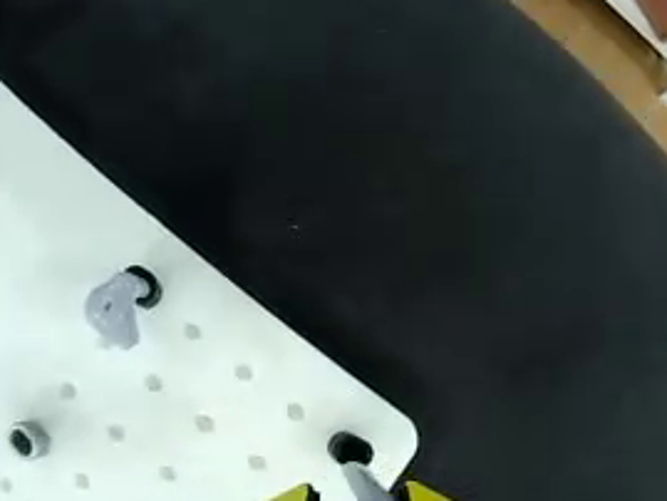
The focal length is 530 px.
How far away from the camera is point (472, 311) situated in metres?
0.18

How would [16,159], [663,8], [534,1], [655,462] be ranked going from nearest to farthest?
[16,159] < [655,462] < [663,8] < [534,1]

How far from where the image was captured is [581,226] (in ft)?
0.64

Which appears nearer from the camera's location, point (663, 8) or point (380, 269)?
point (380, 269)

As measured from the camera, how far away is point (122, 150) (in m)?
0.17

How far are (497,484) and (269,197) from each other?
12.6 cm

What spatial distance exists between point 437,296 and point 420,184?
0.04m

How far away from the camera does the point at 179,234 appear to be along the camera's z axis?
166 millimetres

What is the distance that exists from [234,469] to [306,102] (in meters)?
0.13

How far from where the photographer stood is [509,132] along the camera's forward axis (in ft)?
0.65

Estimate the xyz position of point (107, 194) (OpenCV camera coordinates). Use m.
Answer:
(-0.073, -0.019, 0.158)

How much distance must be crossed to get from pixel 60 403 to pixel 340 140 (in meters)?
0.13

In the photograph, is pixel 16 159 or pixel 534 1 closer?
pixel 16 159

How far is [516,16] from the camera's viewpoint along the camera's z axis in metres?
0.22

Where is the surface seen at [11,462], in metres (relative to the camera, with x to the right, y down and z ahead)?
(-0.102, 0.063, 0.132)

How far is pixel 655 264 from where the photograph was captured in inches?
7.89

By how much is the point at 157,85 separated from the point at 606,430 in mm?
214

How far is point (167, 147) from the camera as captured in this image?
171 mm

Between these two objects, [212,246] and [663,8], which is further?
[663,8]

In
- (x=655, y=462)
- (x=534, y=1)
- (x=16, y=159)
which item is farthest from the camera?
(x=534, y=1)

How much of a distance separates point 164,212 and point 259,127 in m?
0.04

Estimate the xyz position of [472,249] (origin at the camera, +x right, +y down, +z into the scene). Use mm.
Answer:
(49, -1, 183)

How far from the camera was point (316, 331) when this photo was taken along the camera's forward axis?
0.543 feet
